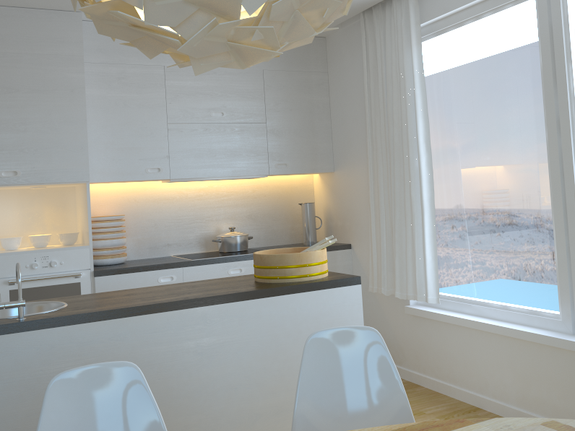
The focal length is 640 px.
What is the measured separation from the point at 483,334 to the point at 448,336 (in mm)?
335

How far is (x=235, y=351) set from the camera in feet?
9.43

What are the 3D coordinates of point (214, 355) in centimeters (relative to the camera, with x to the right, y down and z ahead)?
(-32, 60, 283)

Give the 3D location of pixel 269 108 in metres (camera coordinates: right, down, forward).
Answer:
(-0.14, -0.86, 5.13)

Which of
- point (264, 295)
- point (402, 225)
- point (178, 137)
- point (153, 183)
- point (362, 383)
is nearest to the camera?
point (362, 383)

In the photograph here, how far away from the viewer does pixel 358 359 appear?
221cm

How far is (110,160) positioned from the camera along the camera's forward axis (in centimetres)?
460

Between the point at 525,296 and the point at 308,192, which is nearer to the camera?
the point at 525,296

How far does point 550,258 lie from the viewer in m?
3.48

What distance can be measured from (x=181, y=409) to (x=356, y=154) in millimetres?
2794

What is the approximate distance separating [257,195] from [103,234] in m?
1.37

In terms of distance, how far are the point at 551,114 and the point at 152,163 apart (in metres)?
2.78

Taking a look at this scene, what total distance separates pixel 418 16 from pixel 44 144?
2.61 metres

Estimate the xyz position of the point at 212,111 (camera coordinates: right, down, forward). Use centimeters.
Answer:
(-58, -80, 492)

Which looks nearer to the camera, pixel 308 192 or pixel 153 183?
pixel 153 183

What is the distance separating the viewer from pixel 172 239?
5189 mm

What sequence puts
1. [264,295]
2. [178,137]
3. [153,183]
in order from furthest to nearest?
[153,183] > [178,137] > [264,295]

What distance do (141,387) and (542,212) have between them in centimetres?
245

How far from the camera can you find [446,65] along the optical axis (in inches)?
162

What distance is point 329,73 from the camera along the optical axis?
17.5 ft

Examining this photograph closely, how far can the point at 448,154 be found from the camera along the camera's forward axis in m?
4.17

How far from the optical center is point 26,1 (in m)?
4.04

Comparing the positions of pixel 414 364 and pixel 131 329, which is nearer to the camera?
pixel 131 329
